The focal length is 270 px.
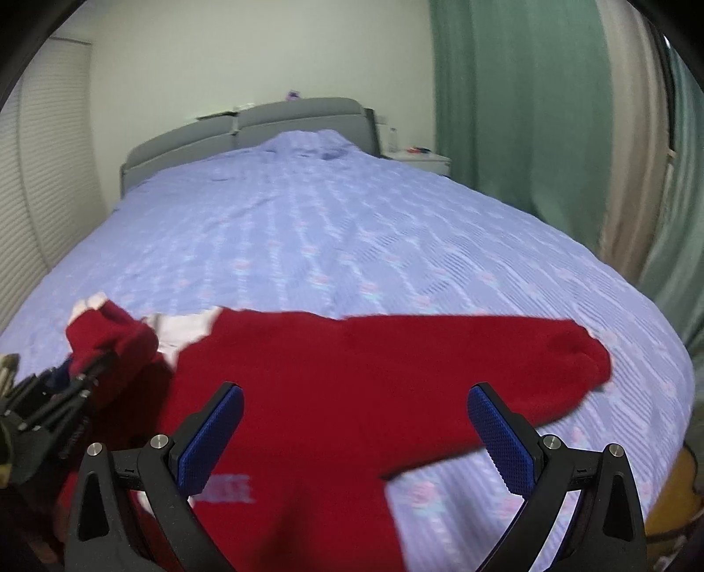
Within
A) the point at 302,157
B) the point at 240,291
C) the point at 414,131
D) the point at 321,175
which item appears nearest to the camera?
the point at 240,291

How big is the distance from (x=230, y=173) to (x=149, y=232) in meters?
0.628

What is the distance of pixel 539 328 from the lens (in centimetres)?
24.1

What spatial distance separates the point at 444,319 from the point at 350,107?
1868mm

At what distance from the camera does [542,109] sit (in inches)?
32.44

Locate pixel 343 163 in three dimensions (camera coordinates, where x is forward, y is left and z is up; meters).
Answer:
(0.967, 0.045, 0.542)

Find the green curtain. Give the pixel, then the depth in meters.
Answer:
(506, 110), 1.058 meters

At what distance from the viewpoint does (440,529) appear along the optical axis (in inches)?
5.14

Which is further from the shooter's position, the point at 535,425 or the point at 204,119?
the point at 204,119

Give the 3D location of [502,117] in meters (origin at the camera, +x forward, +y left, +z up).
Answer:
(1.108, -0.835, 1.047)

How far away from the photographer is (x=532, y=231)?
0.451 m

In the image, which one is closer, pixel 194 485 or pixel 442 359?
pixel 194 485

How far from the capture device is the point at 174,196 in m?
0.899

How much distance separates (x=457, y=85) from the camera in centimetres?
132.2

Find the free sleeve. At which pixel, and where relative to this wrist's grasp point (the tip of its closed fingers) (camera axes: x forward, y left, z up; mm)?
(550, 352), offset (84, -190, -12)

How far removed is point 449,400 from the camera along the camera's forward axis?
0.196 meters

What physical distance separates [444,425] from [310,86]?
218.8 centimetres

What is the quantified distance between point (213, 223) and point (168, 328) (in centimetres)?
33.4

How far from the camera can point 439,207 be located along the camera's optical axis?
536mm
